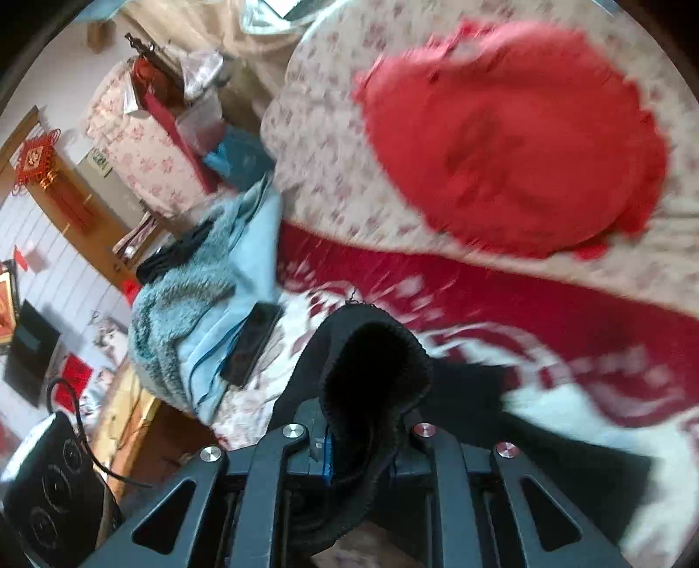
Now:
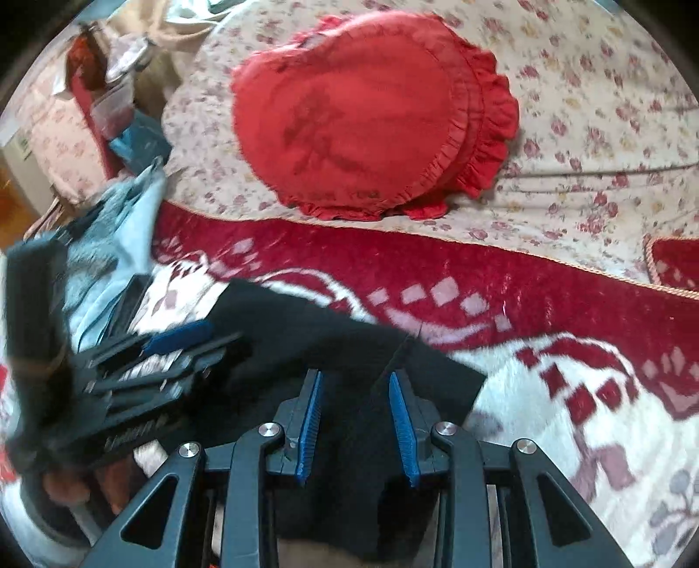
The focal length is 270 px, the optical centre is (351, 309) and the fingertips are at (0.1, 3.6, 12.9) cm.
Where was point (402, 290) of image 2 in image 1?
[603, 358]
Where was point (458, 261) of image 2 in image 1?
[643, 325]
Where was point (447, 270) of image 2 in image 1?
[635, 335]
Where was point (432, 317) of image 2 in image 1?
[629, 390]
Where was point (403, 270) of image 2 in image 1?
[600, 333]
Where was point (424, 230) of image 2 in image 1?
[597, 277]
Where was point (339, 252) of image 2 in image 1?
[533, 307]
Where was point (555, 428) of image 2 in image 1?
out of view
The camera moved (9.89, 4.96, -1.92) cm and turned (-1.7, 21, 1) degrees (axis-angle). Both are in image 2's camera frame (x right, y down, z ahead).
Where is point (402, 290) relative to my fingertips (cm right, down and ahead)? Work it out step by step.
Match in image 1: (603, 358)
Lens distortion: too large to triangulate
Estimated depth ≈ 23.4 cm
Right of the camera = (x - centre x) * depth / focal length = (402 - 351) * 23.4 / 270 = 4.4 cm
Down from the camera = (y - centre y) * depth / focal length = (290 - 309) * 23.4 / 270 = -1.6 cm
From the fingertips = (right, down, depth) - fingertips = (4.4, -1.6, 23.4) - (0.1, 3.6, 12.9) = (4.3, -5.2, 10.5) cm
Would the fingertips close on that exact spot? no
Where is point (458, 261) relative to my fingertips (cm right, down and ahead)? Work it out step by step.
Match in image 1: (643, 325)
Lens distortion: too large to triangulate
Estimated depth ≈ 24.0 cm
Right of the camera ≈ 10.3 cm
Down from the camera ≈ -4.6 cm
From the fingertips = (right, down, depth) - fingertips = (10.3, -4.6, 24.0) - (0.1, 3.6, 12.9) = (10.2, -8.2, 11.1) cm
Would the fingertips close on that exact spot? no
